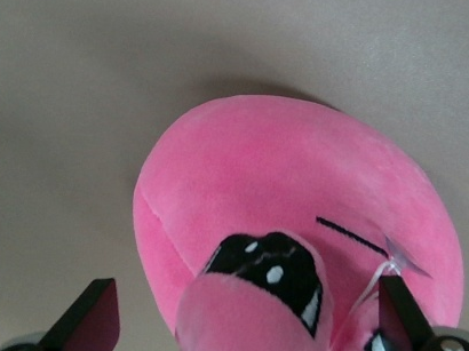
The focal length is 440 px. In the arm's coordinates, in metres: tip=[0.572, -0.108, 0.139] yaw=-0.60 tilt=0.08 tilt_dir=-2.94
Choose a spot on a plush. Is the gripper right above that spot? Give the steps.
Plush: at (277, 205)
Spot straight below the gripper: (249, 285)
Error right in the image ~ 0.009 m
Error up in the image ~ 0.020 m
Image right, in the arm's axes = (cos(yaw), sin(yaw)) = (cos(-0.60), sin(-0.60)) = (0.825, -0.565)
Image up, in the arm's axes = (-sin(yaw), cos(yaw)) = (0.565, 0.825)
Move = error right * image right + error up * image up = 0.009 * (0.825, -0.565) + 0.020 * (0.565, 0.825) = (0.019, 0.011) m
Target = tip + move = (0.572, -0.108) + (0.019, 0.011) = (0.591, -0.097) m
Length of the move = sqrt(0.019**2 + 0.011**2) = 0.022 m
Lined up (within 0.02 m)? 0.022 >= 0.02, so no
